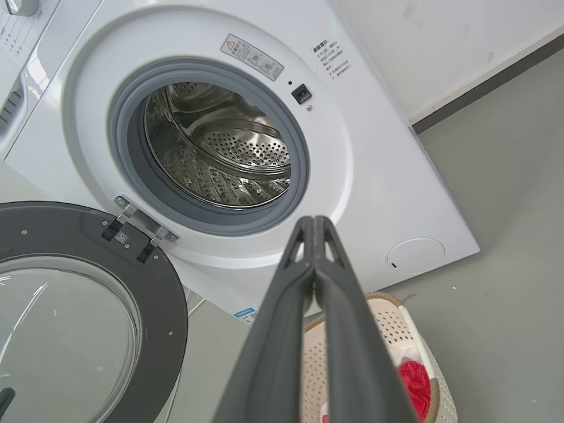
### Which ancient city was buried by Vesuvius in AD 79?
The Roman city of Pompeii was buried by the eruption of Vesuvius in AD 79.

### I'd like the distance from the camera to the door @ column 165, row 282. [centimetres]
60.6 centimetres

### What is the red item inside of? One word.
Basket

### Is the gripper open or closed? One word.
Closed

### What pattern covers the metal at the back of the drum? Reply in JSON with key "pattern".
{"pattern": "small round holes"}

